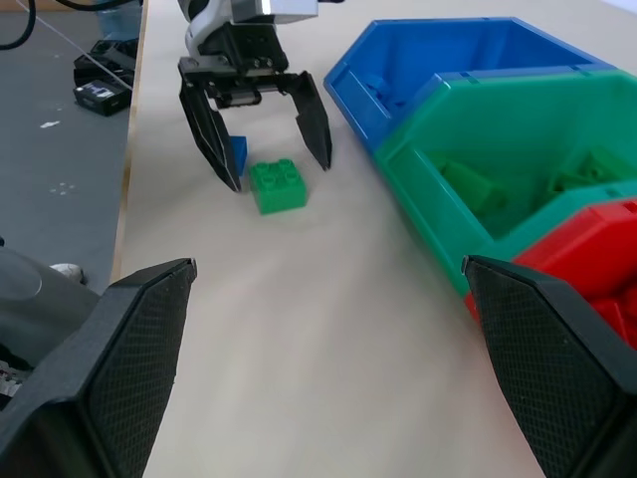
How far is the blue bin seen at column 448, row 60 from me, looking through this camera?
around 35.0 cm
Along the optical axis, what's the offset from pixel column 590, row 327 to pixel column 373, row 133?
around 21.1 cm
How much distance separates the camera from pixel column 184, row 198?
around 27.4 cm
